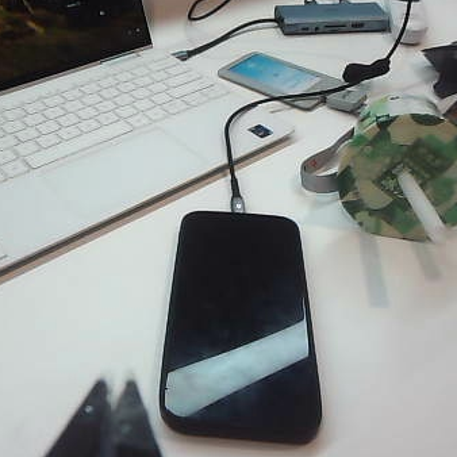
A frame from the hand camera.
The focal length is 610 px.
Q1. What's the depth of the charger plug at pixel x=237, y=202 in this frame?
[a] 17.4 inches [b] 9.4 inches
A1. a

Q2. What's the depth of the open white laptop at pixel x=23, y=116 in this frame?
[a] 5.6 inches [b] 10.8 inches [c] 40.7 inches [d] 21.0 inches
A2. d

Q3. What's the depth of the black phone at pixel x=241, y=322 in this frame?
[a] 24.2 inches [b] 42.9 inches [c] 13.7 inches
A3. c

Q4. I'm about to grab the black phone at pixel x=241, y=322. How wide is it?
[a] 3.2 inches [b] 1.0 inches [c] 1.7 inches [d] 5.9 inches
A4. a

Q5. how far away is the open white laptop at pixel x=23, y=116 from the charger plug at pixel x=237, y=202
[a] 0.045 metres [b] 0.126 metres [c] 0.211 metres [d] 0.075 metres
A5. c

